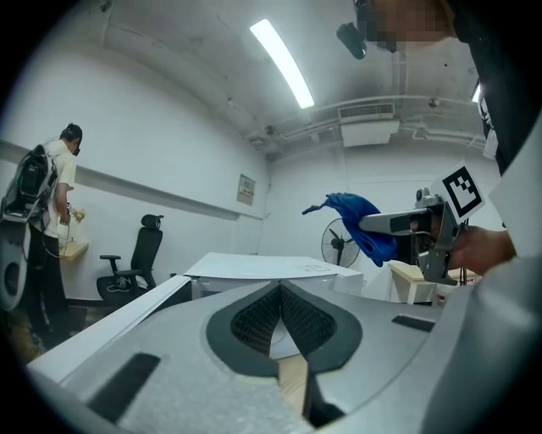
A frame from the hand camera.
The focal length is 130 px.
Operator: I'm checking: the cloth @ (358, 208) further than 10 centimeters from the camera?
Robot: Yes.
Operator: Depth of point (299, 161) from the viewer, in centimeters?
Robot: 273.3 centimeters.
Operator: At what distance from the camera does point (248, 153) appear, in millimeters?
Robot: 2504 millimeters.
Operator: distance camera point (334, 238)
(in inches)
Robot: 70.7 inches.
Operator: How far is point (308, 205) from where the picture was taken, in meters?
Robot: 2.451 meters.
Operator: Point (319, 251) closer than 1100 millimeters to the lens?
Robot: No.
